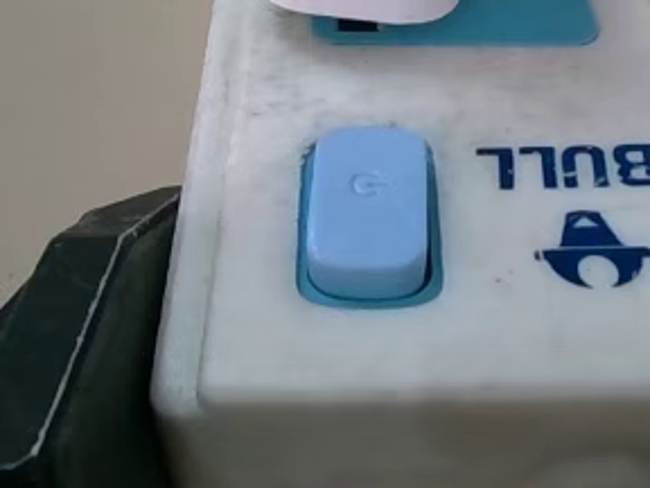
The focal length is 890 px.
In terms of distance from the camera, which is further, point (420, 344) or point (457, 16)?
point (457, 16)

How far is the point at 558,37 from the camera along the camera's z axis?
9.8 cm

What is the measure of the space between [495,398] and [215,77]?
0.150ft

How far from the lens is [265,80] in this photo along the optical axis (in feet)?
0.31

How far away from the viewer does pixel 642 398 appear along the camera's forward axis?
0.240 ft

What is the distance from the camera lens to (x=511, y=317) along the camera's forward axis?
77 millimetres

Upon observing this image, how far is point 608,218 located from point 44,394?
0.05 meters

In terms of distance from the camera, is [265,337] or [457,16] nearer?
[265,337]

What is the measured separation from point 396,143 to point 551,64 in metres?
0.02

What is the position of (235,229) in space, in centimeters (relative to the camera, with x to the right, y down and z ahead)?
(-0.8, -0.2, 8.4)

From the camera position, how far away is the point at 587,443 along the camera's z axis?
7.7 centimetres

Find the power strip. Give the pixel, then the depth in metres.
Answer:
[488,251], 0.081 metres

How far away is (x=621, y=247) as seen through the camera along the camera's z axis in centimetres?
8.1

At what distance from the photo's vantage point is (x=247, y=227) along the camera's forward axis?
0.08 m

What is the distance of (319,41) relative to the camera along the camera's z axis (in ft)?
0.32

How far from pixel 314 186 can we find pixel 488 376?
0.075ft

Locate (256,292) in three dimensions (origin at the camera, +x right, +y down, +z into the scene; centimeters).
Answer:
(-0.6, 0.4, 7.9)

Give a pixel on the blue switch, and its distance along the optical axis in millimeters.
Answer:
(364, 211), 80 millimeters
